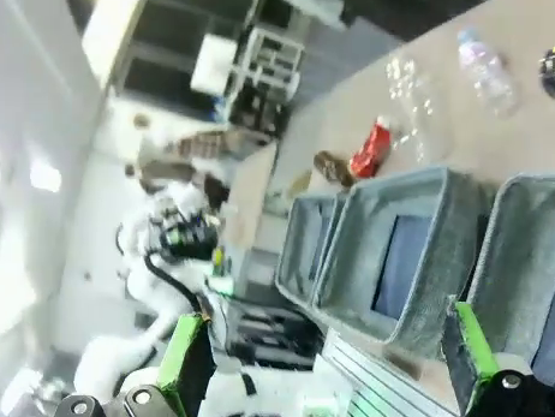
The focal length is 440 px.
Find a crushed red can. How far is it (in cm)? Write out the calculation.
Location: (366, 160)
Endpoints: (356, 177), (389, 126)
Apparent size = √((389 - 356)² + (177 - 126)²) = 61 px
Physical size ≈ 11.7 cm
Depth = focal length × physical size / apparent size = 440 × 11.7 / 61 = 84.4 cm
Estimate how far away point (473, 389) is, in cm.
10.4
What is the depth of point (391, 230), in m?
0.724
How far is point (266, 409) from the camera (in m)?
0.968
